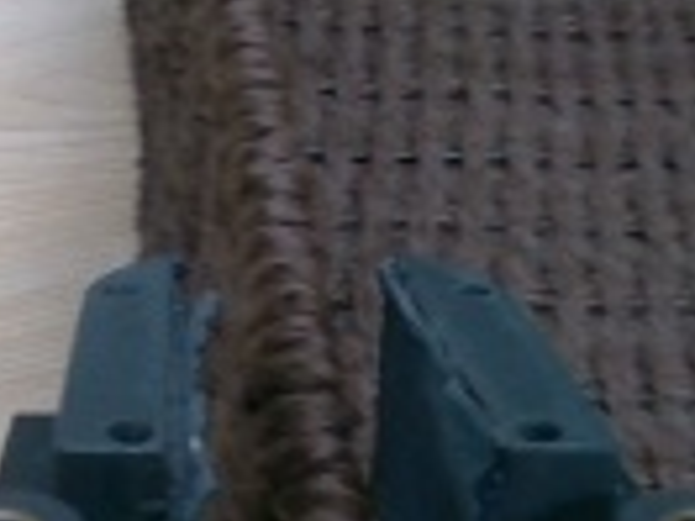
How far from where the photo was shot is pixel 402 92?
0.984 feet

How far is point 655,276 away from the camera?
0.278 meters

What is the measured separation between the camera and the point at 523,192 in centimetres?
28.6

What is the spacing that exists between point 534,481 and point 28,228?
0.201m

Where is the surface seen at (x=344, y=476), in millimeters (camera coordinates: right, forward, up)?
(0, 91, -17)

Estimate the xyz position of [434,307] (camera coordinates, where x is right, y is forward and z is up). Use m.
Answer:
(0.007, 0.099, -0.004)

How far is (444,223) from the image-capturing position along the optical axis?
273 millimetres

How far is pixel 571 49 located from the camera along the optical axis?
325mm

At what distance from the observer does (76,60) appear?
11.84 inches

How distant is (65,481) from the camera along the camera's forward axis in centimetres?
7.6

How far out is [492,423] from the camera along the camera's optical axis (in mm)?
81

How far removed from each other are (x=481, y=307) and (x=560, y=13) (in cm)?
25.0

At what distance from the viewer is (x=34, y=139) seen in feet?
0.914

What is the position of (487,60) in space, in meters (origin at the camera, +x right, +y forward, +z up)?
(0.036, 0.315, 0.053)
